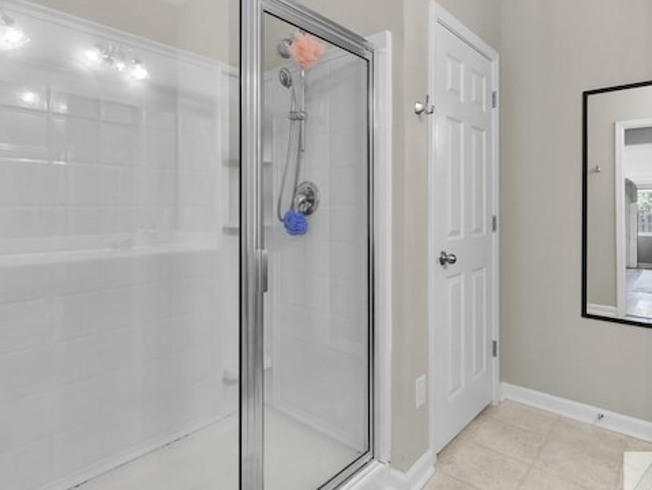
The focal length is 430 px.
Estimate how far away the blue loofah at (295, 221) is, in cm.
153.2
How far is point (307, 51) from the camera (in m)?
1.491
